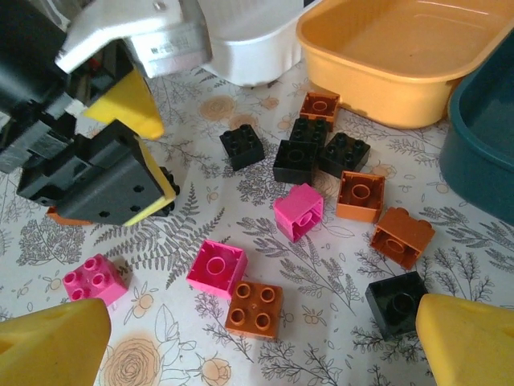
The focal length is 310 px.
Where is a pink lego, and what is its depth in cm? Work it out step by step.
Pixel: (218, 267)
Edges: (195, 260), (241, 277)
Apparent span = sqrt((241 - 195)^2 + (277 - 260)^2) = 49 px
Actual span ≈ 3.4 cm
Depth = focal length * actual span / apparent span = 310 * 3.4 / 49 = 21.5 cm
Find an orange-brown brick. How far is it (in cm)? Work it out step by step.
Pixel: (255, 305)
Edges: (250, 336), (258, 283)
Apparent span = sqrt((258 - 250)^2 + (336 - 283)^2) = 54 px
Actual span ≈ 3.2 cm
Depth = focal length * actual span / apparent span = 310 * 3.2 / 54 = 18.4 cm
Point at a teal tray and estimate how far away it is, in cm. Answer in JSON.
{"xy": [477, 153], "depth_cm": 19.2}
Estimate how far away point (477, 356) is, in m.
0.07
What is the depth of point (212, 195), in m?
0.28
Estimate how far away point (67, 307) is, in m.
0.08
